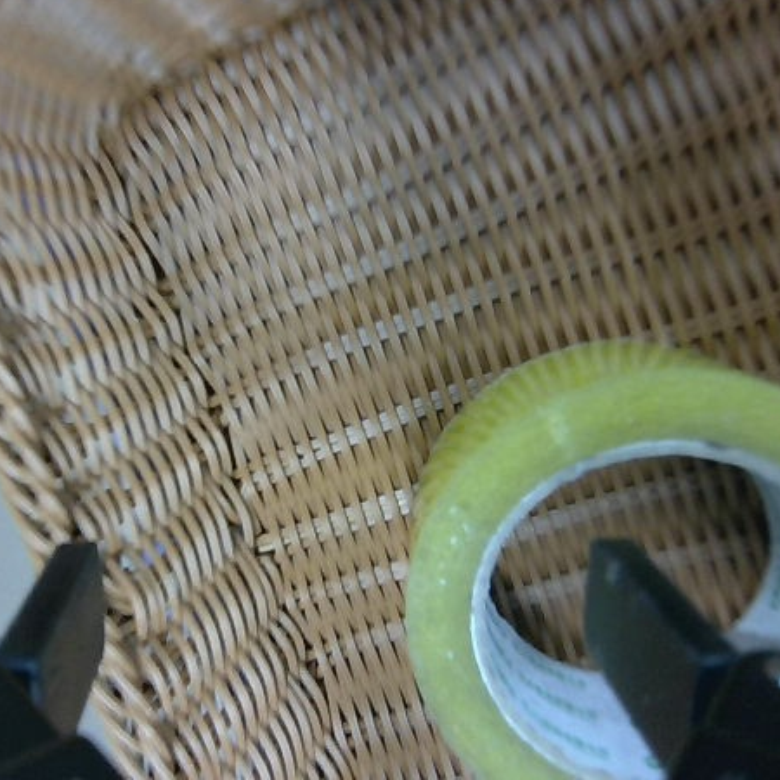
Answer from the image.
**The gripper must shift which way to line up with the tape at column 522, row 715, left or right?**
right

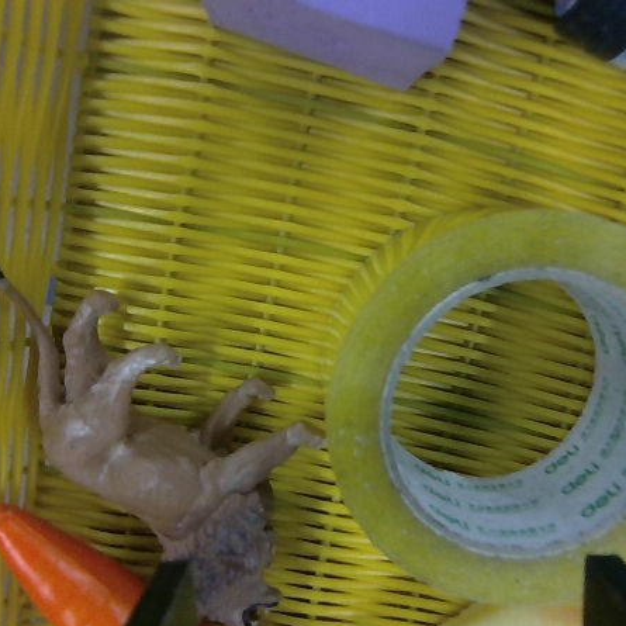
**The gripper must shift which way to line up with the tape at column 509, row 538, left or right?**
right

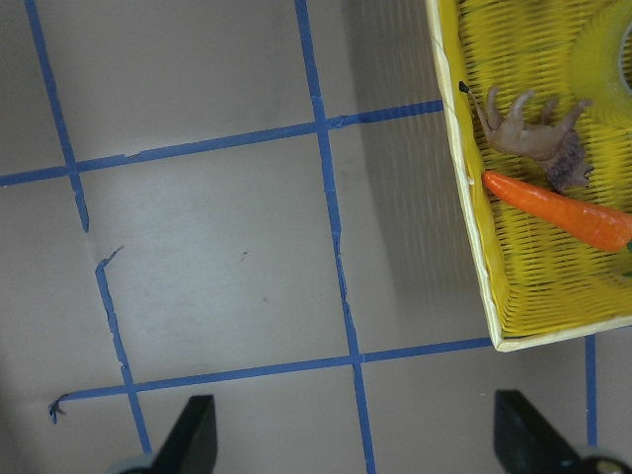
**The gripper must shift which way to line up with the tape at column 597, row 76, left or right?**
right

